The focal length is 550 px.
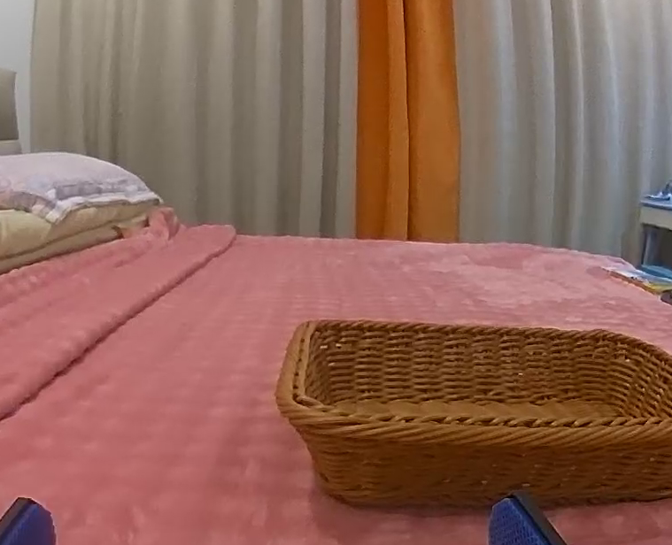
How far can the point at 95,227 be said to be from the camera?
3.461ft

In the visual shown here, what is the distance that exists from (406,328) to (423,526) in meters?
0.18

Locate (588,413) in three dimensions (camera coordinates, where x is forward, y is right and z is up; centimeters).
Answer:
(37.9, 19.7, -10.1)

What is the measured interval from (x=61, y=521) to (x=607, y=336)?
41.8 centimetres

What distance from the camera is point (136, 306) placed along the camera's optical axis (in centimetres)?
65.6

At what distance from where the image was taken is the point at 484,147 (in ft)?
6.99

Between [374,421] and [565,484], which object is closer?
[374,421]

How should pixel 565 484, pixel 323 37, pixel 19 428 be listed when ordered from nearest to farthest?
pixel 565 484 → pixel 19 428 → pixel 323 37

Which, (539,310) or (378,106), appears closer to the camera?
(539,310)

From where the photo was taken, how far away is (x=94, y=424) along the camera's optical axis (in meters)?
0.35

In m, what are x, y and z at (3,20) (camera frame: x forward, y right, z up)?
(1.718, -1.268, 1.068)

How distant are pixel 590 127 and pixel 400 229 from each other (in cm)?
96.6

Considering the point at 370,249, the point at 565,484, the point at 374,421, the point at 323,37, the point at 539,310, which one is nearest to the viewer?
the point at 374,421

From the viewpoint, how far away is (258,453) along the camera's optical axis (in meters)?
0.33

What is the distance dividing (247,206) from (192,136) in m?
0.36

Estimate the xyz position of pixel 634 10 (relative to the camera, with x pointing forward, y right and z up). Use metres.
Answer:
(2.015, 1.378, 1.235)

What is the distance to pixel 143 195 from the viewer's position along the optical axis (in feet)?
4.65

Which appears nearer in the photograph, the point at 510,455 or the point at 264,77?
the point at 510,455

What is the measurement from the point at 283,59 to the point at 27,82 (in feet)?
3.61

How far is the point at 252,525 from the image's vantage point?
250mm

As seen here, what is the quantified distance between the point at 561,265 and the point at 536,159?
1.05m

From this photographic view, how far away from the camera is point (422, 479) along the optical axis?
0.26 m

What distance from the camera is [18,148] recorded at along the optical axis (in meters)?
1.57
